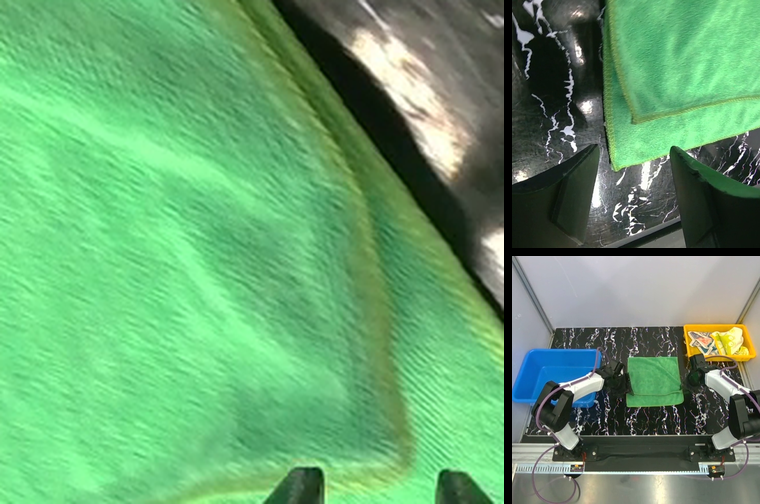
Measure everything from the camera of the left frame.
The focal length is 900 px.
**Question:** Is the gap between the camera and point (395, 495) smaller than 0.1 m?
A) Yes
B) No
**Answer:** B

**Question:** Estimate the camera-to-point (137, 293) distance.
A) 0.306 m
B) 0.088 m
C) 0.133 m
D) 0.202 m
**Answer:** D

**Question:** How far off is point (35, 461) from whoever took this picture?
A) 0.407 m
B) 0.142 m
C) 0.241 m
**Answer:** C

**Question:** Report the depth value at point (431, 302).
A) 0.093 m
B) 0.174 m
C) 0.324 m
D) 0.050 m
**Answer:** B

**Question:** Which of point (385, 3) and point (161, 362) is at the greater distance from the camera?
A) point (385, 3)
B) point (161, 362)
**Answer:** B

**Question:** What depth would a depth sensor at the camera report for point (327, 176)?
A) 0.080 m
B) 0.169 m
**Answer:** B

